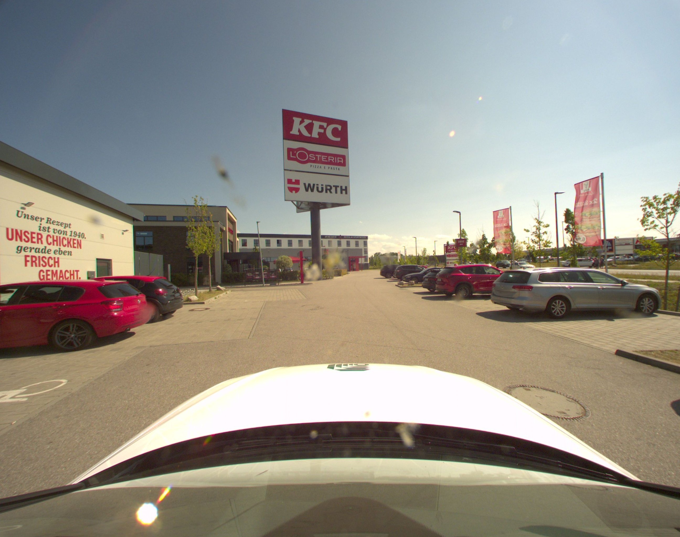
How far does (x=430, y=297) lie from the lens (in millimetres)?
12894

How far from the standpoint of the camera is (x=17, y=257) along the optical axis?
9558 millimetres

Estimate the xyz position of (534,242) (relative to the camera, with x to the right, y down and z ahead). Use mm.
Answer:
(13356, -1700, 17940)

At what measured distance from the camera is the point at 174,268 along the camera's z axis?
27.5 metres

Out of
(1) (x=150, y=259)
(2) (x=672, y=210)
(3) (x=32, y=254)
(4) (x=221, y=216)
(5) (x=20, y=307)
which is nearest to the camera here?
(5) (x=20, y=307)

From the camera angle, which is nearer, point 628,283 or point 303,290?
point 628,283

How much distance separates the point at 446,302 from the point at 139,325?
10.5 meters

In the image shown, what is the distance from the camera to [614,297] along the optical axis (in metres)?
7.37

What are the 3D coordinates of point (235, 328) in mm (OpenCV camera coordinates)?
(-2921, 1631, 6823)

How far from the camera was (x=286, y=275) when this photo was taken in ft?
101

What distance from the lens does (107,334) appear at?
5.37 m

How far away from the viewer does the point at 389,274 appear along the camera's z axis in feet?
109

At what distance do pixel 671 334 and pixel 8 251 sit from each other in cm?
1966

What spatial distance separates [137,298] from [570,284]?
11.5 m

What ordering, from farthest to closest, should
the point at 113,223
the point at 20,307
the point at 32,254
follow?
the point at 113,223
the point at 32,254
the point at 20,307

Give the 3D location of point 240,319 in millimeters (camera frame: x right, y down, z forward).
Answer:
(-3352, 1674, 8193)

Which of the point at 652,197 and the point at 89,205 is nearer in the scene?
the point at 652,197

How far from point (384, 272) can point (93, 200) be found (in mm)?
27488

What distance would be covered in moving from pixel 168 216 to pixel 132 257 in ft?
52.3

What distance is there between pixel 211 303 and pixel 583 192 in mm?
22124

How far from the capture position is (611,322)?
21.6ft

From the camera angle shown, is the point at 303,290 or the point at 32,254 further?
the point at 303,290

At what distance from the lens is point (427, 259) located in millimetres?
57773
